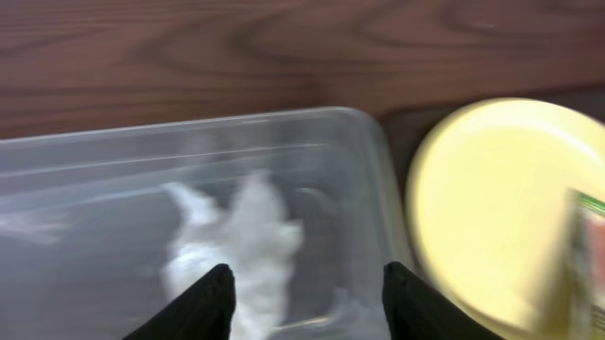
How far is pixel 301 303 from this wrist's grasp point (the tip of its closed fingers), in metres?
0.139

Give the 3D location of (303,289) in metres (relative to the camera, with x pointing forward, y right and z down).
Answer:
(0.223, -0.001, 0.086)

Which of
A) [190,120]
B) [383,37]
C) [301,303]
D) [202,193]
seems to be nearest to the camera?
[301,303]

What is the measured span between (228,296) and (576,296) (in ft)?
0.867

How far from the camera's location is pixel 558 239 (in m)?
0.234

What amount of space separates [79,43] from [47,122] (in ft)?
0.274

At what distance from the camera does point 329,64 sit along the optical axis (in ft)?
0.931

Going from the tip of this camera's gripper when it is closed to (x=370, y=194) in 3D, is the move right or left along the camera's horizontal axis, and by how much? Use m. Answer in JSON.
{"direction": "right", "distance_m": 0.053}

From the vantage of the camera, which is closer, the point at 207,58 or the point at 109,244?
the point at 109,244

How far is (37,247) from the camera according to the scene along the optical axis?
23.6cm

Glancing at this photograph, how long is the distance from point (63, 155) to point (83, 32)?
128 mm

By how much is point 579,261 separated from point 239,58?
1.069 ft

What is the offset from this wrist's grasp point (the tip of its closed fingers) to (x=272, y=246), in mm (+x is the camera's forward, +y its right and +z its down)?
(123, -22, 20)

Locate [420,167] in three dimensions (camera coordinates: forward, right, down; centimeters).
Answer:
(24.0, 9.0, -0.2)

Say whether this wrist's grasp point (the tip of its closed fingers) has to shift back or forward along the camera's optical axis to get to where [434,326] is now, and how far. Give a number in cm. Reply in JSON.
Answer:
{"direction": "back", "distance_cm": 3.5}

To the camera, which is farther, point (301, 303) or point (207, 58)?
point (207, 58)

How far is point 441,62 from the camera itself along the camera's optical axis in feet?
0.930

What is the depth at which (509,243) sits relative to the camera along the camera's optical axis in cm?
23.3

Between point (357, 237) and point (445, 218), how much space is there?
0.071 metres

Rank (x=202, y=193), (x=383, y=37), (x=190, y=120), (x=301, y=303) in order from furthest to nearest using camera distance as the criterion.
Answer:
(x=383, y=37) → (x=190, y=120) → (x=202, y=193) → (x=301, y=303)

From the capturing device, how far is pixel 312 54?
28.7cm

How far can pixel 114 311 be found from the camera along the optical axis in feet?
0.729

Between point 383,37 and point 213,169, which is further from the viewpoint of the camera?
point 383,37

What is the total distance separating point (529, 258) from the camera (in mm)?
230

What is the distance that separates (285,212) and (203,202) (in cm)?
6.5

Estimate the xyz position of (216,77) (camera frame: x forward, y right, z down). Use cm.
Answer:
(28.1, -8.1, -8.5)

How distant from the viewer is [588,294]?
0.224 metres
